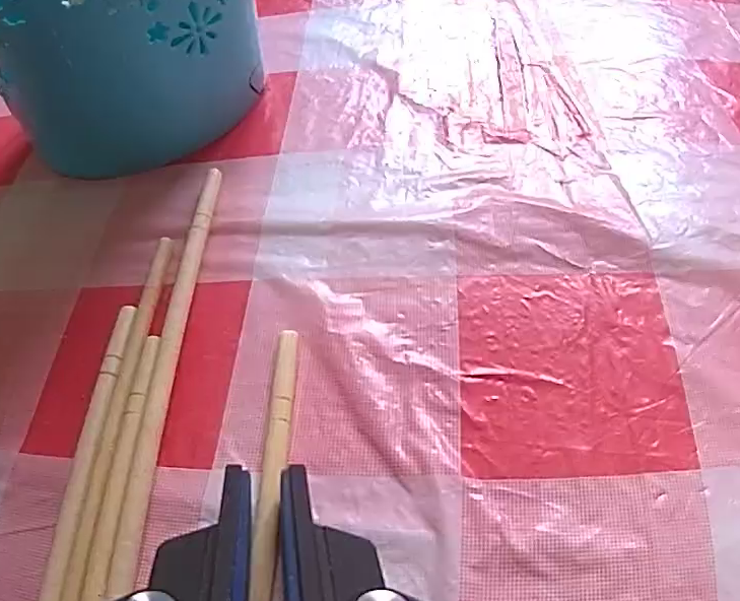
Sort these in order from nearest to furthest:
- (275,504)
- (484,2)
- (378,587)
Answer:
(378,587)
(275,504)
(484,2)

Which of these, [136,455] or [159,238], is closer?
[136,455]

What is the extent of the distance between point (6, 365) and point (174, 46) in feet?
0.372

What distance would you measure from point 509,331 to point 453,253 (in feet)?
0.095

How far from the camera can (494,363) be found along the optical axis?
14.6 cm

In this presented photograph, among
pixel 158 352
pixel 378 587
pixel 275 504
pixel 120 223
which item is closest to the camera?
pixel 378 587

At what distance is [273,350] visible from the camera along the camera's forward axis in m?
0.154

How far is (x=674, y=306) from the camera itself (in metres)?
0.150

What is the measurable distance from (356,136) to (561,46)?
0.328 ft

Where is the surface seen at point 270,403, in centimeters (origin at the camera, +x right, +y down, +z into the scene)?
(-2.3, 2.4, 14.4)

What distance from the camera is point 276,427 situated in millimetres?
140

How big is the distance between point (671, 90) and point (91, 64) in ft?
0.667

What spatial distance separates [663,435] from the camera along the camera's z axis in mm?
128

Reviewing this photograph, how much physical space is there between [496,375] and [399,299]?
0.033 metres

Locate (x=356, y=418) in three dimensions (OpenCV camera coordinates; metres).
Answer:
(-0.003, 0.027, 0.140)

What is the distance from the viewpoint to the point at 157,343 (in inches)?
6.20

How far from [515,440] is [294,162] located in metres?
0.117

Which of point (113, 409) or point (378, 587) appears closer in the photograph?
point (378, 587)

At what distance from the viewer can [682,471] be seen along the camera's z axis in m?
0.122

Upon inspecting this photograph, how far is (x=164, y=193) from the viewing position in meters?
0.200

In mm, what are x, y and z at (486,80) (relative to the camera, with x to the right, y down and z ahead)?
(45, -81, 221)

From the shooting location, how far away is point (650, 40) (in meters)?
0.231

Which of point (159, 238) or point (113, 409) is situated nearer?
point (113, 409)
